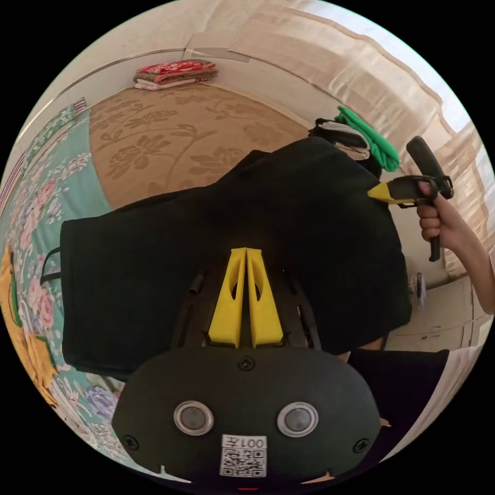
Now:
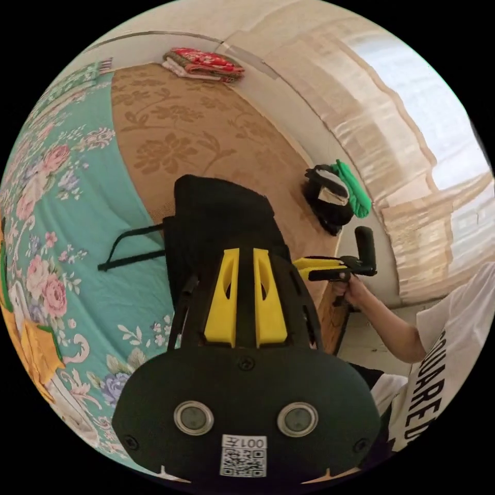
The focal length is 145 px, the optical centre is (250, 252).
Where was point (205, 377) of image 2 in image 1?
on the gripper
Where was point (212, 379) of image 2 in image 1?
on the gripper
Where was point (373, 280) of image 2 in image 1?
[418, 254]
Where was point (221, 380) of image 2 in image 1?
on the gripper
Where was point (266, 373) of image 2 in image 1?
on the gripper
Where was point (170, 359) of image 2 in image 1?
on the gripper
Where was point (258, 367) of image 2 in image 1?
on the gripper
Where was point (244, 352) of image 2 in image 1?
on the gripper
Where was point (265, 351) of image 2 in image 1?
on the gripper
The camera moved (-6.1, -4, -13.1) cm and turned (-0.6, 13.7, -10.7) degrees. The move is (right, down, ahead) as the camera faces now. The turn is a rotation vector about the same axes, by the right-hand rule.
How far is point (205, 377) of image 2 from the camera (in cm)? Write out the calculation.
In image 1: it moves with the camera, so can't triangulate
Estimated depth: about 4.1 cm
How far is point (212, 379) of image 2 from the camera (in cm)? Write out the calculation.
In image 1: it moves with the camera, so can't triangulate
Estimated depth: about 4.0 cm
